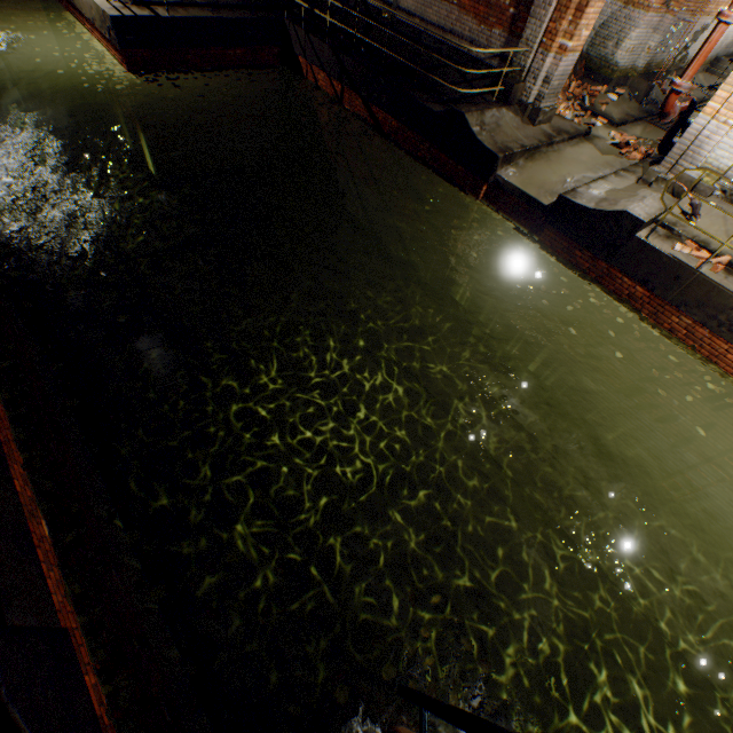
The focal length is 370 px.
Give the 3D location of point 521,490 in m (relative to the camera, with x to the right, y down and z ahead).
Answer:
(3.86, 3.09, 9.12)

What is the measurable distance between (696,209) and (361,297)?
8.24 metres

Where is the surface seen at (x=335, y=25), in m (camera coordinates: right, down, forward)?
(-1.00, -10.78, 11.59)

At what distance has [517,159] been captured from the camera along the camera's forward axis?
884 cm

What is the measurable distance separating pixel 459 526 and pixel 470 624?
6.16 feet

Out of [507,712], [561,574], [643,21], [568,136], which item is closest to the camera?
[507,712]

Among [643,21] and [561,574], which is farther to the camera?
[643,21]

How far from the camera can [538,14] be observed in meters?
8.29

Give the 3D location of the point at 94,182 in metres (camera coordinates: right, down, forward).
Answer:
(-9.80, -6.63, 13.21)

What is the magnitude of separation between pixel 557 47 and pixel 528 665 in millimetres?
13324

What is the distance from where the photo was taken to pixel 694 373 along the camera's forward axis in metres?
7.24

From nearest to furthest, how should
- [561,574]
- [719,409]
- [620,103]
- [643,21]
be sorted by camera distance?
[719,409] → [561,574] → [643,21] → [620,103]

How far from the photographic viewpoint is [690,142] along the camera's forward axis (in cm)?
752

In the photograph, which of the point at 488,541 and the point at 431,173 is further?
the point at 431,173

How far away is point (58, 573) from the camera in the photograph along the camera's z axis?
137 inches

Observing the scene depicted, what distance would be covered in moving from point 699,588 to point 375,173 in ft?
44.2

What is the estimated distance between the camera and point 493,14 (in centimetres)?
915

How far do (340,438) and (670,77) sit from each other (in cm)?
1882

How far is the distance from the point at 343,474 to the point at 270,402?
2.69 m

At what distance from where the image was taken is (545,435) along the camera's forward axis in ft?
31.8

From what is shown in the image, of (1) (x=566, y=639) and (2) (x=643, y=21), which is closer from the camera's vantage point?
(1) (x=566, y=639)

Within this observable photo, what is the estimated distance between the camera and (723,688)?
23.8 ft

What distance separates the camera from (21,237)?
10.5 metres
